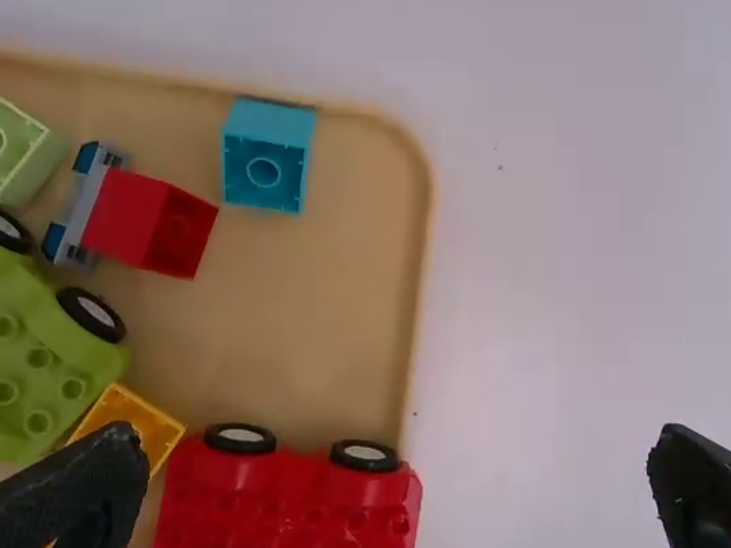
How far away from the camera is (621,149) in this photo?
0.795 feet

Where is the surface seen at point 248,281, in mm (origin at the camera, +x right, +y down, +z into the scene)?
(-49, 3, 225)

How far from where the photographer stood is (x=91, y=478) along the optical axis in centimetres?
8.2

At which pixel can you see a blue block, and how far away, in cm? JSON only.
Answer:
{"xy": [266, 155], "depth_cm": 20.4}

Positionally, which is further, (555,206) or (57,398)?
(555,206)

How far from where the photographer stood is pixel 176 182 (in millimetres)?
225

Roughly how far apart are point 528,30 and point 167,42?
0.16 metres

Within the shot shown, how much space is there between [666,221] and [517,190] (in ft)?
0.25

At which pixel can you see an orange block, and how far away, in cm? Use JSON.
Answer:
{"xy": [145, 421], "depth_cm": 20.4}

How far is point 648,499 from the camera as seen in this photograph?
0.24m

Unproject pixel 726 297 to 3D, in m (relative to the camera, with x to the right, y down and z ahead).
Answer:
(0.174, 0.012, 0.245)

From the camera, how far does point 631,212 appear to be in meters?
0.24

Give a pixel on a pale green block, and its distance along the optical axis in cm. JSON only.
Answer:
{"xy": [0, 140], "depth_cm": 19.9}

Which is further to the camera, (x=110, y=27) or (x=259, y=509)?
(x=110, y=27)

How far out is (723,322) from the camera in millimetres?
244

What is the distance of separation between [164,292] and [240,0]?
0.428ft

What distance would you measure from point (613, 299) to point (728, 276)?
0.06 meters

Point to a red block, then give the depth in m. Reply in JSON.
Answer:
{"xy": [156, 224], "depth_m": 0.196}

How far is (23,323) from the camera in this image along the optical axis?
0.20m

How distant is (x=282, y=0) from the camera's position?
0.761ft
